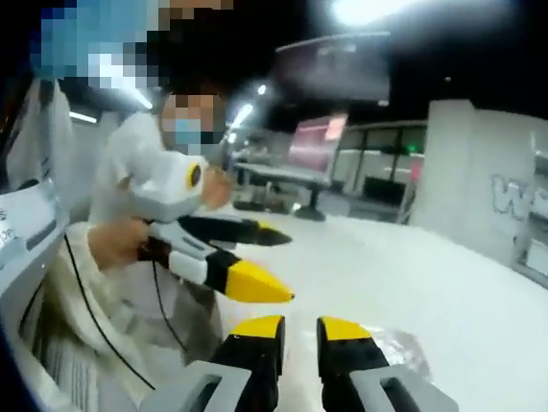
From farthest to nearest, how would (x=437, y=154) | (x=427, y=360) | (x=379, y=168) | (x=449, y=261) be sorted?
(x=379, y=168) > (x=437, y=154) > (x=449, y=261) > (x=427, y=360)

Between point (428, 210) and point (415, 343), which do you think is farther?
point (428, 210)

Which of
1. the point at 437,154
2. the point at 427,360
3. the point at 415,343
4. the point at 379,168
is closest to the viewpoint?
the point at 427,360

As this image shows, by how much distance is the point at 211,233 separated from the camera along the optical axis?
237mm

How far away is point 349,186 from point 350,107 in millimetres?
3906

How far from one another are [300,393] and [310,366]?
0.092 feet

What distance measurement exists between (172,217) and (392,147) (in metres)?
4.142

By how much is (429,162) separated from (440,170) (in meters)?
0.209

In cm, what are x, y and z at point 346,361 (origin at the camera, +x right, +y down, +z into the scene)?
(2.5, 5.7, 5.5)

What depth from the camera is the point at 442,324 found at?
0.161 metres

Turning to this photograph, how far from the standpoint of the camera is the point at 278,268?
0.924ft

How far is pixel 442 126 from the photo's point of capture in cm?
200.0

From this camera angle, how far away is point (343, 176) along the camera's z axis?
4.462 m

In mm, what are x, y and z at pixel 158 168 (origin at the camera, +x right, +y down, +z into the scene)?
(-105, -35, 161)

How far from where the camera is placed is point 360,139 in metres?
4.063

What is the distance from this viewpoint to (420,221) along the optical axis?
2263mm

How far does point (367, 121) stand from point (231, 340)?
4733 millimetres

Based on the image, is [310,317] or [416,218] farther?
[416,218]

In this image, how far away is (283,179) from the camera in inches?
25.10

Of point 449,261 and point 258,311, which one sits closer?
point 258,311

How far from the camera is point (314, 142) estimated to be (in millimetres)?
770

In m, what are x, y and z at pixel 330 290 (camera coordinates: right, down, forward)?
(0.072, 0.109, 0.239)

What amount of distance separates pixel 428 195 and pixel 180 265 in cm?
299.1
